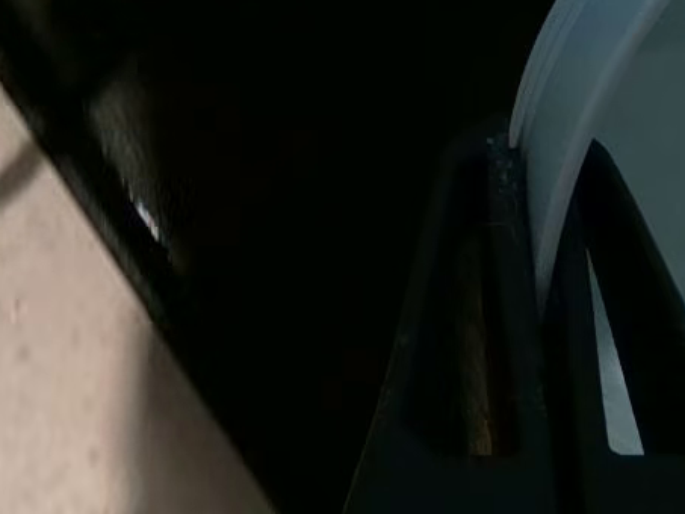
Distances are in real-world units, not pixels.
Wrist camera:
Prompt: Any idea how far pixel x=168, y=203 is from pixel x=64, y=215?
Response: Around 2.7 cm

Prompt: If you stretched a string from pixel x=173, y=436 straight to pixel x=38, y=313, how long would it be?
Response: Around 4.4 cm

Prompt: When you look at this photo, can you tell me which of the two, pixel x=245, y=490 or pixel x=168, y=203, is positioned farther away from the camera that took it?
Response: Pixel x=245, y=490

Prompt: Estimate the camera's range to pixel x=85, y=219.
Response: Around 22.0 cm

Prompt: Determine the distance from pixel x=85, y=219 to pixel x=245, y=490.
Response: Around 8.3 cm

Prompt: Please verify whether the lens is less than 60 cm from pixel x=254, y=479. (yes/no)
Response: Yes

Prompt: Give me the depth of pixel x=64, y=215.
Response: Around 23.0 cm

